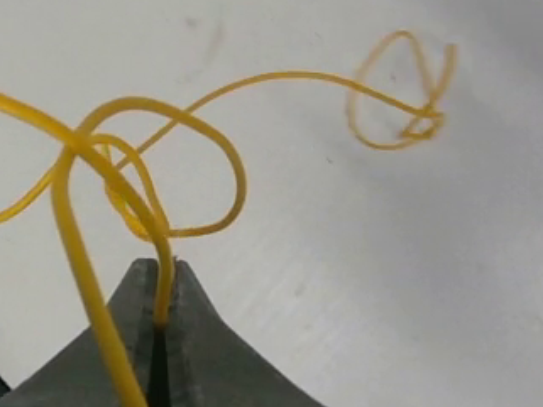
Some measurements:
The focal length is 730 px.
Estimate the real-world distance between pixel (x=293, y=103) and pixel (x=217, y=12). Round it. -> 0.06 m
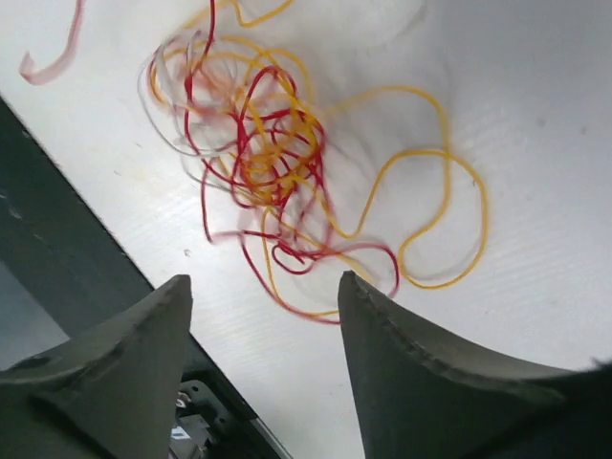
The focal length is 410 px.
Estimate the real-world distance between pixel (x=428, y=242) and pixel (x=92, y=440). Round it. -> 0.20 m
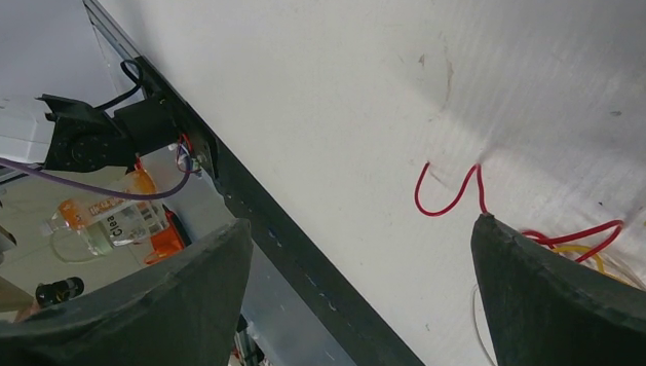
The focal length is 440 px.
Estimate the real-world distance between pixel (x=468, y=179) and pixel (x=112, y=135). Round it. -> 0.44 m
